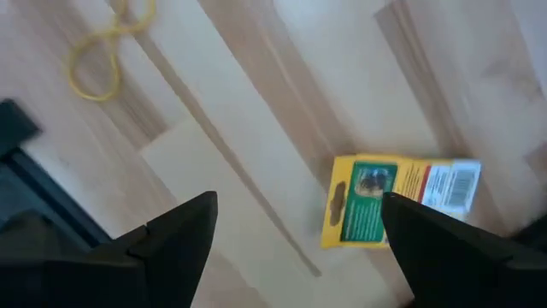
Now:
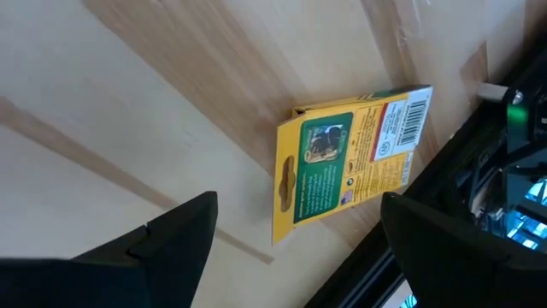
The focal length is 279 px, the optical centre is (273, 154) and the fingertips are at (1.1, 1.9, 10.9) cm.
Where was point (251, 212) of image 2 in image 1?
[309, 222]
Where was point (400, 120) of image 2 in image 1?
[446, 183]
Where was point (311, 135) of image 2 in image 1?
[361, 173]
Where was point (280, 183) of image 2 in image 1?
[331, 201]
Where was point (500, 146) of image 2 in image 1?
out of view
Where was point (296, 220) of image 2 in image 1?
[342, 239]
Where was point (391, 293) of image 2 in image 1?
out of view
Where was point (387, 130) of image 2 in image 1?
[432, 188]
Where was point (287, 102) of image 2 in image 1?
[348, 146]
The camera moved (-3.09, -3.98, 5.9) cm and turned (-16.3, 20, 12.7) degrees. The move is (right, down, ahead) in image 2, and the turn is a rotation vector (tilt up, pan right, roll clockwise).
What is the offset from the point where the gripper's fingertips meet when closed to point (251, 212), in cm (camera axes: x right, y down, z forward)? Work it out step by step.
Match in image 1: (309, 222)
Lens distortion: small
Without the rotation = (309, 222) rotated by (16.3, -20, -12.7) degrees = (216, 143)
Parallax in y = 143 - 212 = -69 px
Pixels from centre = 143 - 154 = -11 px
Depth = (focal length * move down - pixels from centre * move ahead) / parallax = (279 * (-3.98) - (-11) * 5.9) / (-69) = (-1110.42 - (-64.9)) / (-69) = -1045.52 / (-69) = 15.2 cm
Right of the camera = (x - centre x) * depth / focal length = (251 - 273) * 15.2 / 279 = -1.2 cm
Down from the camera = (y - centre y) * depth / focal length = (212 - 154) * 15.2 / 279 = 3.2 cm
Offset = (right, down, depth) - fingertips = (-1.2, 3.2, 15.2) - (1.1, 1.9, 10.9) = (-2.3, 1.3, 4.3) cm
Between the fingers? no
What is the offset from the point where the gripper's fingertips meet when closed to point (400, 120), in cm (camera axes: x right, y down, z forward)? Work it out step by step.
Match in image 1: (446, 183)
Lens distortion: small
Without the rotation = (446, 183) rotated by (16.3, -20, -12.7) degrees = (328, 80)
Parallax in x = 328 - 400 = -72 px
Pixels from centre = 328 - 273 = 55 px
Depth = (focal length * move right - pixels from centre * move ahead) / parallax = (279 * (-3.09) - 55 * 5.9) / (-72) = (-862.11 - 324.5) / (-72) = -1186.61 / (-72) = 16.5 cm
Right of the camera = (x - centre x) * depth / focal length = (400 - 273) * 16.5 / 279 = 7.5 cm
Down from the camera = (y - centre y) * depth / focal length = (120 - 154) * 16.5 / 279 = -2.0 cm
Offset = (right, down, depth) - fingertips = (7.5, -2.0, 16.5) - (1.1, 1.9, 10.9) = (6.4, -3.9, 5.6) cm
Between the fingers? no
